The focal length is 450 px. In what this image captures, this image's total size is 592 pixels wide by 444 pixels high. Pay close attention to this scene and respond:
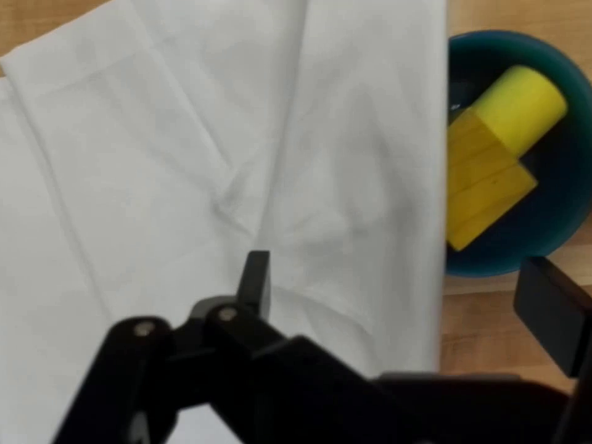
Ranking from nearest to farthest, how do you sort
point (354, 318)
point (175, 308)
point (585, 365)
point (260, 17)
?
point (585, 365), point (354, 318), point (260, 17), point (175, 308)

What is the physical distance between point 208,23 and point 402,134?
0.14m

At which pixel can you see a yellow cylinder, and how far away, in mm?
(526, 111), 215 mm

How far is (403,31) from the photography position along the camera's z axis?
0.20 m

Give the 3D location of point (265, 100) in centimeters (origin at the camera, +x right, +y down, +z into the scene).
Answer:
(-1.8, -7.2, 27.0)

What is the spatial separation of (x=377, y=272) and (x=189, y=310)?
0.14 meters

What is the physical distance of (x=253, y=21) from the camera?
0.870ft

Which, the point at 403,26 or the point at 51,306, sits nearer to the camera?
the point at 403,26

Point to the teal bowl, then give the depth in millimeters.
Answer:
[591,167], 220 millimeters

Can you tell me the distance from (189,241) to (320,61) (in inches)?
5.59

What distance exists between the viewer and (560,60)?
21.5cm

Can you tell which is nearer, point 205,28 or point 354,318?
point 354,318

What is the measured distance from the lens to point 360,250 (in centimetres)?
21.8

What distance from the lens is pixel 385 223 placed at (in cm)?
21.1

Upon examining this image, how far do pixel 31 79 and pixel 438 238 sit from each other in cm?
25.5

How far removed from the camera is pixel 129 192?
11.37 inches

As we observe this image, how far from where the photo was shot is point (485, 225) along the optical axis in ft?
0.70

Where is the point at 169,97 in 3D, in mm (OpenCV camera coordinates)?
(-76, -76, 278)

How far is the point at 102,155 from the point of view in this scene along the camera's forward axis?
28.6 centimetres

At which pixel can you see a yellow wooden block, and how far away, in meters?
(486, 185), 0.211 meters
